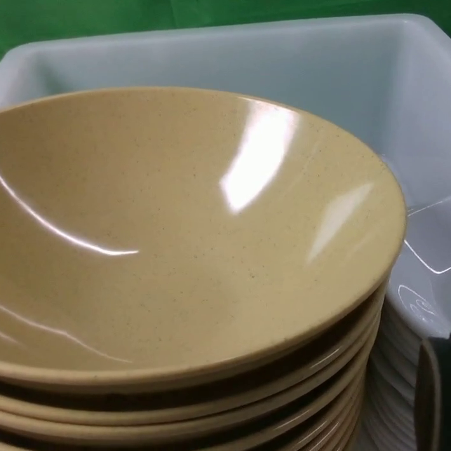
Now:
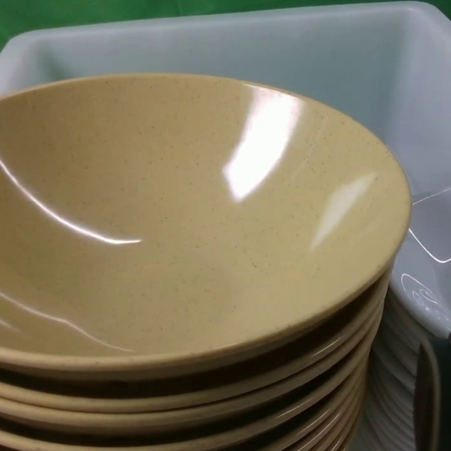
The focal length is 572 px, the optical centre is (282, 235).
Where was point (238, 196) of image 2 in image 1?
[235, 207]
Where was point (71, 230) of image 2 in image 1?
[69, 242]
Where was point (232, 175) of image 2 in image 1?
[229, 186]
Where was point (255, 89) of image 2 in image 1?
[251, 103]
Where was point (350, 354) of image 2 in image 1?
[348, 365]
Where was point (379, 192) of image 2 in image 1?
[375, 203]
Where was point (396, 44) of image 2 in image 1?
[392, 55]
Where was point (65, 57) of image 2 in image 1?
[62, 69]
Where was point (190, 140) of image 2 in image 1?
[188, 152]
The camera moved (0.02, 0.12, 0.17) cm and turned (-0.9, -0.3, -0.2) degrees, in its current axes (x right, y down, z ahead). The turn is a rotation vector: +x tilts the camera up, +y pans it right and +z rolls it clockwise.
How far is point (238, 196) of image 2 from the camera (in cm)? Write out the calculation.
Match in image 1: (235, 207)
Lens distortion: small
With the camera's turn undone = (235, 207) rotated by (0.9, 0.3, 0.2) degrees = (238, 198)
Disparity in y = 198 - 196 = 2 px, too small to triangulate
Depth ≈ 32.8 cm
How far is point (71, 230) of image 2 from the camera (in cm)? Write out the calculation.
Match in image 1: (69, 242)
Lens distortion: small
With the camera's turn undone = (69, 242) rotated by (0.9, 0.3, 0.2) degrees = (72, 232)
Disparity in y = 232 - 230 = 2 px, too small to triangulate
Depth ≈ 30.9 cm
